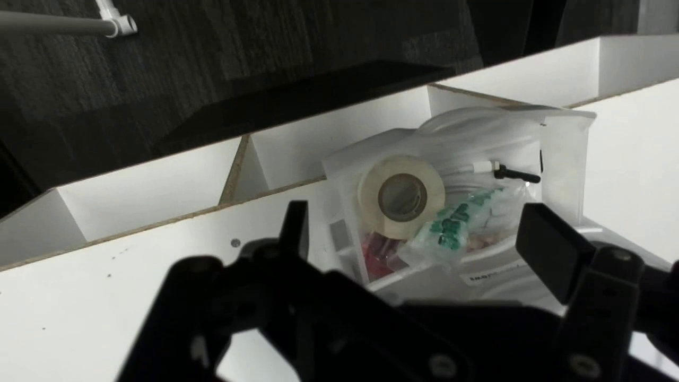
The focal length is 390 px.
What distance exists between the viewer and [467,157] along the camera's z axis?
0.870ft

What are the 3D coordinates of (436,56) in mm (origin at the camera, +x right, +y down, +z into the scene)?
(267, -383, 1090)

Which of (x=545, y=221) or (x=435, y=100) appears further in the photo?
(x=435, y=100)

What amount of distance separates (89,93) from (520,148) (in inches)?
42.67

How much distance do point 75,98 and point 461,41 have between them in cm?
103.6

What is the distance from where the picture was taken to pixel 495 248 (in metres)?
0.24

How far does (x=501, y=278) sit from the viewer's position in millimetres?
208

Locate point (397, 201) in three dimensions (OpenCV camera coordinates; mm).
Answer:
(38, 6, 259)

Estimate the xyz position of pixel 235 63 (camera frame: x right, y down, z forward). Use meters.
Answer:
(-0.278, -0.340, 1.023)

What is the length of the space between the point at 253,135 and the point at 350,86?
227mm

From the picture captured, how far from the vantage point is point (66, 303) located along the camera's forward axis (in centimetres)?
32.9

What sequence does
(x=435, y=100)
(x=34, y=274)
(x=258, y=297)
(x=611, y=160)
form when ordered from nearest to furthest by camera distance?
(x=258, y=297) → (x=34, y=274) → (x=611, y=160) → (x=435, y=100)

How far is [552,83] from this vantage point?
64.7 centimetres

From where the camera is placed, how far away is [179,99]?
1.03 m

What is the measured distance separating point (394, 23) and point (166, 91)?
63.0 centimetres

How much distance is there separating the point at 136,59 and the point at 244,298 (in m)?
1.07

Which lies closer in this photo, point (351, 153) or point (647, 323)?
point (647, 323)

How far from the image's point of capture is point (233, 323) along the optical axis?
0.11 meters

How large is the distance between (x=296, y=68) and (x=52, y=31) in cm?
53.1

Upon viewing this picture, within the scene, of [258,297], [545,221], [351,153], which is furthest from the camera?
[351,153]

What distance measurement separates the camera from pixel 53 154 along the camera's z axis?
3.409 ft

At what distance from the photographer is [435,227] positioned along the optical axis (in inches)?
9.27

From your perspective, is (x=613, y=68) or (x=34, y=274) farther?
(x=613, y=68)
